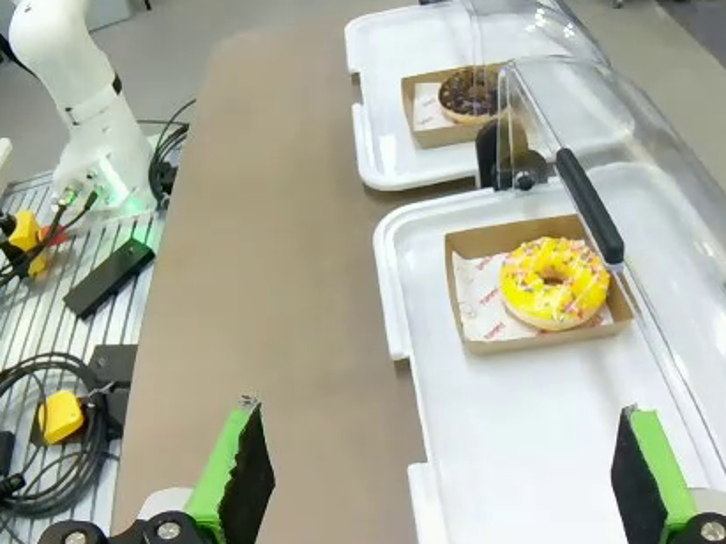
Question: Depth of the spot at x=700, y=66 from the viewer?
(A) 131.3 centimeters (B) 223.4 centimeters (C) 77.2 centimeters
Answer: (B)

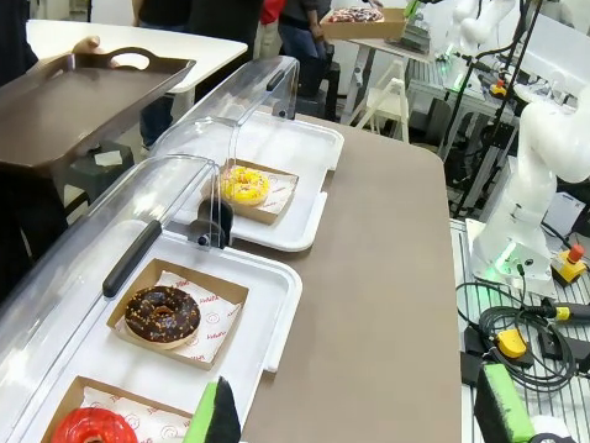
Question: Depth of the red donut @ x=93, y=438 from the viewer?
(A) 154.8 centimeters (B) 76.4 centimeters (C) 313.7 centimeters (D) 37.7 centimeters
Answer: (D)

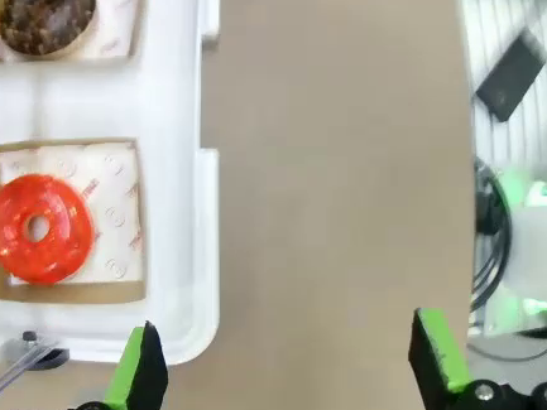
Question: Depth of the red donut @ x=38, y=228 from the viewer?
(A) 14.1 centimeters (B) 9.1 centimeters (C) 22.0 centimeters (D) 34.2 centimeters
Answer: (D)

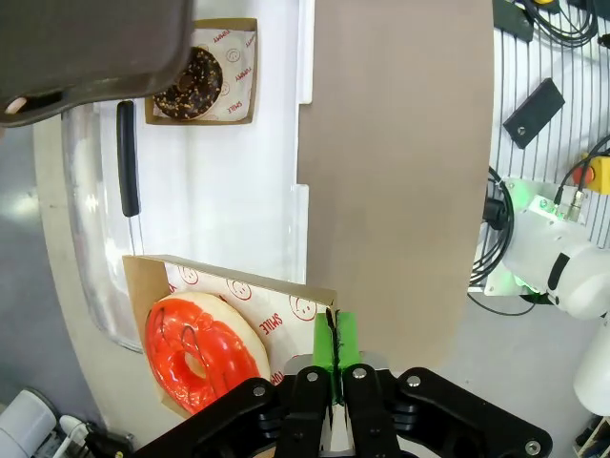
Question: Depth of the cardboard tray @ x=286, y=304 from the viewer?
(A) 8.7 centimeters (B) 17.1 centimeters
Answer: (B)

